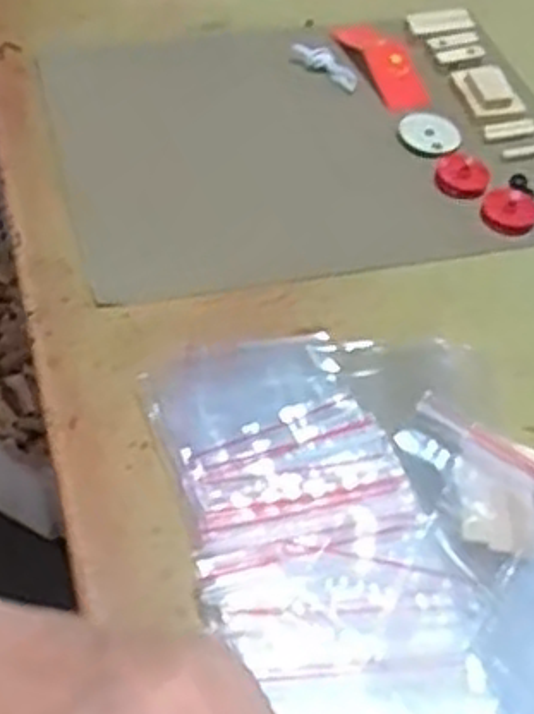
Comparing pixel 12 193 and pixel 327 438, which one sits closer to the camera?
pixel 327 438

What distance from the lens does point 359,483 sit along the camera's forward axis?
1.360ft

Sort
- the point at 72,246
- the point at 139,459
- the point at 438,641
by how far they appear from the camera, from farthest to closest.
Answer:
the point at 72,246
the point at 139,459
the point at 438,641

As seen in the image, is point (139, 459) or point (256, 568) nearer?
point (256, 568)

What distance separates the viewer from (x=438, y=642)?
1.217 feet

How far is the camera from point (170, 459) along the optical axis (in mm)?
416

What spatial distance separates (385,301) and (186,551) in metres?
0.165

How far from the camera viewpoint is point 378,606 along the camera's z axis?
0.376 meters

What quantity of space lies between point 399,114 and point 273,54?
0.299ft

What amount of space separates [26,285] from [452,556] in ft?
0.757

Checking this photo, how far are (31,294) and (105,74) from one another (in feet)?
0.606

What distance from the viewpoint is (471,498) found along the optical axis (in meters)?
0.407

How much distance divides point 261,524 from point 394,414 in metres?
0.081

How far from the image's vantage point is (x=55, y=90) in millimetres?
574

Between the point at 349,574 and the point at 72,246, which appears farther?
the point at 72,246

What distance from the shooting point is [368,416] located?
43.8 centimetres

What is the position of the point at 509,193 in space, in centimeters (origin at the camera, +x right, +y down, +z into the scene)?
(13.0, -8.8, 53.9)

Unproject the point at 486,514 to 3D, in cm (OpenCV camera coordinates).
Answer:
(8.7, 6.2, 40.4)

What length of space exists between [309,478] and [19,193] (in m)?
0.223

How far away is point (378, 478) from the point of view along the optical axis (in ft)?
1.363

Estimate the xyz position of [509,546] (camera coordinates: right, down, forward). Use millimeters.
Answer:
(94, 74, 398)

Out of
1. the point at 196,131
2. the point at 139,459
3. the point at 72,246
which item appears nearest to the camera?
the point at 139,459

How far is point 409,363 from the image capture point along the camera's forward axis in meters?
0.456
